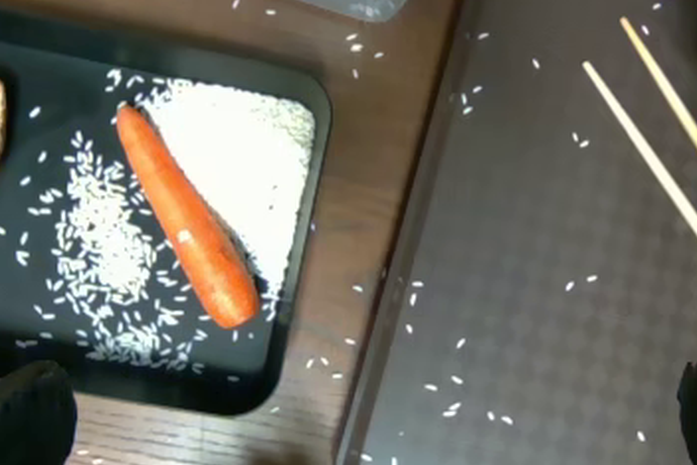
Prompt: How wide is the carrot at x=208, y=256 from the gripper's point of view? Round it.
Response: roughly 1 in

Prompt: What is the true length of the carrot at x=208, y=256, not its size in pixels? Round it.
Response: roughly 5 in

